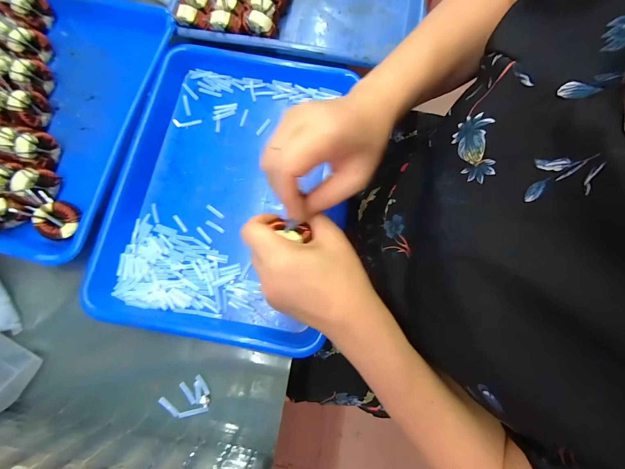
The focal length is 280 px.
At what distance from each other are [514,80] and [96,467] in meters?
0.436

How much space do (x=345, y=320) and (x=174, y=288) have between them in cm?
19.3

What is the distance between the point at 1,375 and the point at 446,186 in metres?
0.431

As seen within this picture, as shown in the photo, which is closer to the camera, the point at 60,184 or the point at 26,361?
the point at 26,361

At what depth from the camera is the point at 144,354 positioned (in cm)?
29.5

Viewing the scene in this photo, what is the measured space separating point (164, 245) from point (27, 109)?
22.2cm

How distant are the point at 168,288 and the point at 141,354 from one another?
7.3 centimetres

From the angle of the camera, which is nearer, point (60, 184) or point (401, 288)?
point (401, 288)

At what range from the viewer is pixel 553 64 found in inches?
6.88

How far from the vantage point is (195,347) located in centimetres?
29.4

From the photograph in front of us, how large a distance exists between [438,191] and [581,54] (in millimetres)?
110

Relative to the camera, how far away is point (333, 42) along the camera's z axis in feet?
1.265

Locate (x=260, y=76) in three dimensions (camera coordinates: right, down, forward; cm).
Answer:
(-6.6, -20.0, 35.9)

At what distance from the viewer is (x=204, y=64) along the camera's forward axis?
359 millimetres

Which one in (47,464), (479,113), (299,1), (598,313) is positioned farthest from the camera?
(299,1)

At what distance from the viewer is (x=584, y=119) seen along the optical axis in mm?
155

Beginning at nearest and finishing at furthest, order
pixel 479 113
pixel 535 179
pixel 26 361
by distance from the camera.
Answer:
1. pixel 535 179
2. pixel 479 113
3. pixel 26 361

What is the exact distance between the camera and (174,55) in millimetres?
352

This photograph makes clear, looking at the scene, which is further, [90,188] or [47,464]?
[90,188]

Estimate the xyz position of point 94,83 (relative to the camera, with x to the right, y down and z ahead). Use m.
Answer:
(-0.280, -0.194, 0.363)

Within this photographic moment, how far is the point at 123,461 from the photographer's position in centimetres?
24.4

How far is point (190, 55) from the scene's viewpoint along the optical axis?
0.353 meters

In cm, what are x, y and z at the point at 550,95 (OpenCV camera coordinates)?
(14.4, -8.4, 17.2)
